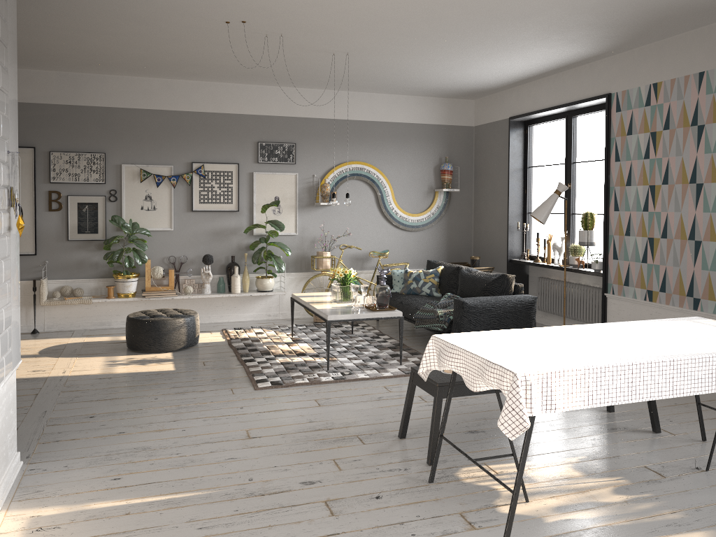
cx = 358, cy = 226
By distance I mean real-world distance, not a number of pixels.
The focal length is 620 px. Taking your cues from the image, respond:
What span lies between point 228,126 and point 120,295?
2.41 m

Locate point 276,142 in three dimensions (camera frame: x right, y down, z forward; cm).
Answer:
(-105, -108, 796)

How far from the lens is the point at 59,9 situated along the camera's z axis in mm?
4849

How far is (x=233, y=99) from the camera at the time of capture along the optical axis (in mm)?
7765

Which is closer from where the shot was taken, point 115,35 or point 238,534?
point 238,534

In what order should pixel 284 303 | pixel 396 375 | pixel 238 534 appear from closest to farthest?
1. pixel 238 534
2. pixel 396 375
3. pixel 284 303

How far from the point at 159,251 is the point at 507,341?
542 cm

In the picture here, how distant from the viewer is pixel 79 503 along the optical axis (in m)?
3.05

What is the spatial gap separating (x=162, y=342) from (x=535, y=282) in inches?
182

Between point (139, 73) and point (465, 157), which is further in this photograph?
point (465, 157)

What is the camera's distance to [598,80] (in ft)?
21.1

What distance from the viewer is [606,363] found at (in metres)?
2.73

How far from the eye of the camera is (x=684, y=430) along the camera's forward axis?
161 inches

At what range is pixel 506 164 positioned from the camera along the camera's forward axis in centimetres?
808

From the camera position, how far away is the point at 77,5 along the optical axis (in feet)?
15.6

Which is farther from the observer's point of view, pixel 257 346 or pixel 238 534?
pixel 257 346

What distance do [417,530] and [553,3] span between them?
3.75 metres

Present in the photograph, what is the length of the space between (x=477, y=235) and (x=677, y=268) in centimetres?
352

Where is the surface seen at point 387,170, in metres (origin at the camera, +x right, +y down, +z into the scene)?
(0.40, -0.76, 8.47)

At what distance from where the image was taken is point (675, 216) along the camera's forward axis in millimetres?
5497

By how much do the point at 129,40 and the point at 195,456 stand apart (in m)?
3.92

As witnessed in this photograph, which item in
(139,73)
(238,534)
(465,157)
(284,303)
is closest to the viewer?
(238,534)

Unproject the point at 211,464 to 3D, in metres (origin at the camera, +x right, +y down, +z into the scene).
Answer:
(-0.83, 1.35, 3.51)
